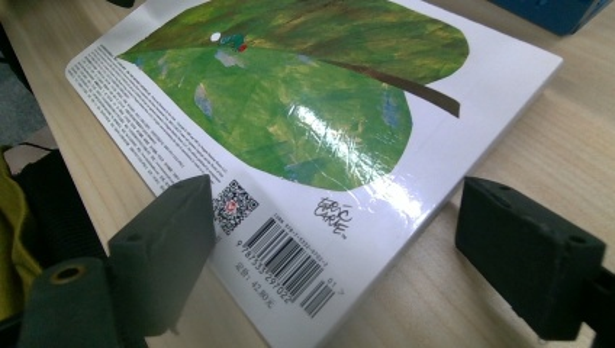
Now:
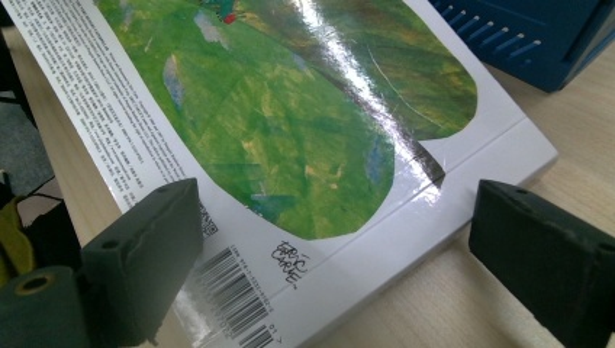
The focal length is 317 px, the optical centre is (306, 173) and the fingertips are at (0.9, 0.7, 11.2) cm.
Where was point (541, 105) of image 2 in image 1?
[552, 49]
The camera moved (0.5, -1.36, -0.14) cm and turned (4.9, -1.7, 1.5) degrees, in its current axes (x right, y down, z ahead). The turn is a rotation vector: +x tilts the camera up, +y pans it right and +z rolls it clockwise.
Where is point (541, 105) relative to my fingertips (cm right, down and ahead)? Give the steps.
Match in image 1: (552, 49)
Lens distortion: small
Corrected for the turn = (552, 49) rotated by (-4.9, 1.7, -1.5) degrees = (557, 70)
Disparity in y = 70 - 105 = -35 px
Pixels from centre = 70 - 173 = -103 px
Depth = (focal length * move down - pixels from centre * move ahead) / disparity = (317 * (-1.36) - (-103) * (-0.14)) / (-35) = (-431.12 - 14.42) / (-35) = -445.54 / (-35) = 12.7 cm
Right of the camera = (x - centre x) * depth / focal length = (541 - 306) * 12.7 / 317 = 9.4 cm
Down from the camera = (y - centre y) * depth / focal length = (105 - 173) * 12.7 / 317 = -2.7 cm
From the fingertips = (right, down, depth) - fingertips = (9.4, -2.7, 12.7) - (0.9, 0.7, 11.2) = (8.5, -3.4, 1.5) cm
Between the fingers? no
